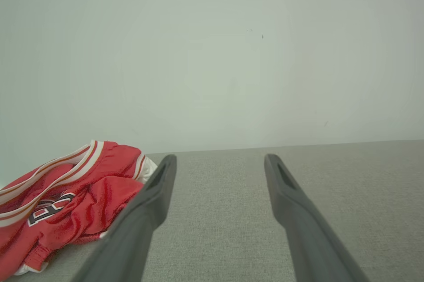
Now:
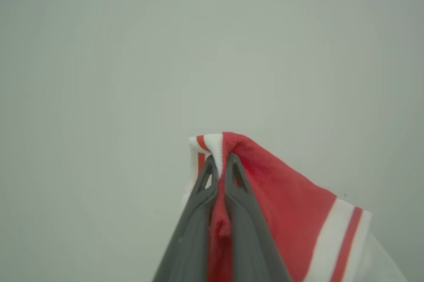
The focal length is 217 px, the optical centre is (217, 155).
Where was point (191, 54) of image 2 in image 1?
out of view
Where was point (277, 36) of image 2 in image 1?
out of view
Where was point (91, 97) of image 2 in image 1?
out of view
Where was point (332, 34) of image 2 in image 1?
out of view
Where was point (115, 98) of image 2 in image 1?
out of view
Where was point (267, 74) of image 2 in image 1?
out of view
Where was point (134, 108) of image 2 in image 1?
out of view
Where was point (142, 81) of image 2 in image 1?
out of view
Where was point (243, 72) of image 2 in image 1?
out of view
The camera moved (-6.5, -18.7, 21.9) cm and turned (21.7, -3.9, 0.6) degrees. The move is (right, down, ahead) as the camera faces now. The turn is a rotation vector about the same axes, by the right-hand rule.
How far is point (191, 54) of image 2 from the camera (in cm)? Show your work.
Match in image 1: out of view, so can't triangulate
Estimated depth ~ 39.5 cm
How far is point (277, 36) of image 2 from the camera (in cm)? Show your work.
Match in image 1: out of view, so can't triangulate
Estimated depth ~ 40.5 cm
